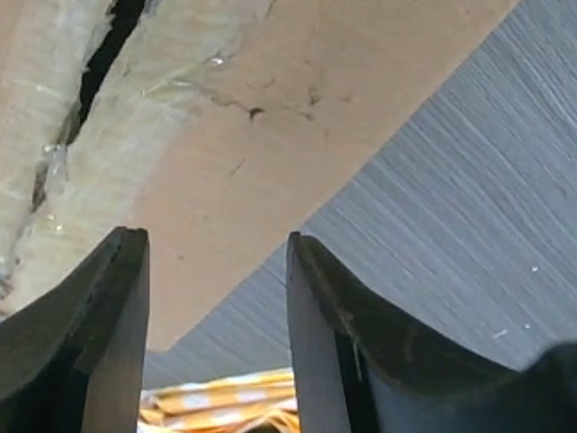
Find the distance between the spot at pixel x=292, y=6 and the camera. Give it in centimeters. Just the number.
17.8

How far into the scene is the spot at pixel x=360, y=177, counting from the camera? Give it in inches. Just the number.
14.4

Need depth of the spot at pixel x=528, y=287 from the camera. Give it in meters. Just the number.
0.410

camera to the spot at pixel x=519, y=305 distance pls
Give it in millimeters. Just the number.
424

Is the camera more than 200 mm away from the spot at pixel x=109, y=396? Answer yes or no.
no

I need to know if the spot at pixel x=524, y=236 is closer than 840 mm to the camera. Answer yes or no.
yes

